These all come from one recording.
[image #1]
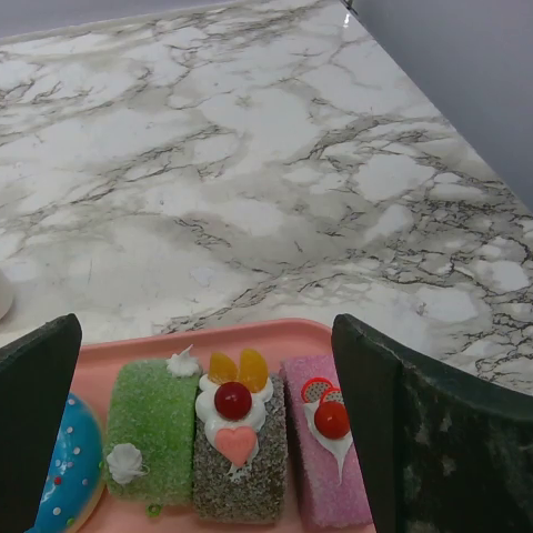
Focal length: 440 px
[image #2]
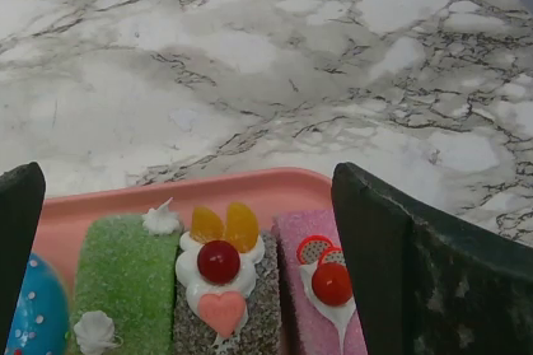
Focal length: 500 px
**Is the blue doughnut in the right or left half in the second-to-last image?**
left

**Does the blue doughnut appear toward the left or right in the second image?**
left

